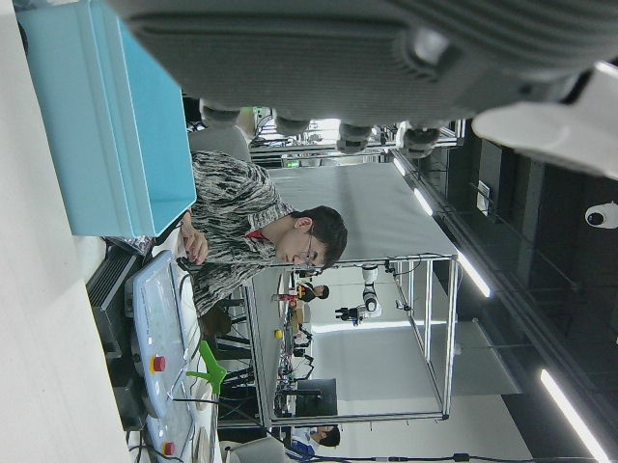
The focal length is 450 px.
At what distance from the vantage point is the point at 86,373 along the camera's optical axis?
67.4 cm

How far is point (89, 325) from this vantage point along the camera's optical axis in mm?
690

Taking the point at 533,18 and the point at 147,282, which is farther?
the point at 147,282

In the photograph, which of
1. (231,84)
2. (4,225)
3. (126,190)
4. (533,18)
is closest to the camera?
(533,18)

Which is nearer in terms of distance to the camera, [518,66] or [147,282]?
[518,66]

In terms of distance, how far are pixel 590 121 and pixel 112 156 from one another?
59.5 centimetres

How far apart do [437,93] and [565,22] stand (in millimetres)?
33

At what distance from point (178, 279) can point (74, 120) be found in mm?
532

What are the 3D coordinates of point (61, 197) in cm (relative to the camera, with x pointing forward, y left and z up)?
(63.1, 35.3, 4.6)

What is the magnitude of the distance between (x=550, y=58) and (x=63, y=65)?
643 mm

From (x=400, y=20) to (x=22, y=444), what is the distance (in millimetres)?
645

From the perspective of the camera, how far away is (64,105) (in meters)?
0.595

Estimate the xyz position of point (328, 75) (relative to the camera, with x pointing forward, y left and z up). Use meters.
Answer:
(0.104, -0.004, 0.036)

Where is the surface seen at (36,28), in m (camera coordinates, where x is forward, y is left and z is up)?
(0.563, 0.348, 0.255)

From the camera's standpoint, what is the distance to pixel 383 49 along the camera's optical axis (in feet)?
0.301

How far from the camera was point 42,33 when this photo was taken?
564 mm

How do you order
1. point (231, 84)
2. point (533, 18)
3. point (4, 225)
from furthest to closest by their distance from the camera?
1. point (4, 225)
2. point (231, 84)
3. point (533, 18)

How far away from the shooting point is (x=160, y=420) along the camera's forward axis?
0.985 meters

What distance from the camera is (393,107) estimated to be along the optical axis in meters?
0.115

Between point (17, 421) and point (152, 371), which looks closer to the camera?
point (17, 421)

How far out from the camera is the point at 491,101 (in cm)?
10.0

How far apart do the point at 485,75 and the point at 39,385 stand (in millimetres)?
649

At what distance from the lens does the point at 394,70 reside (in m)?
0.099
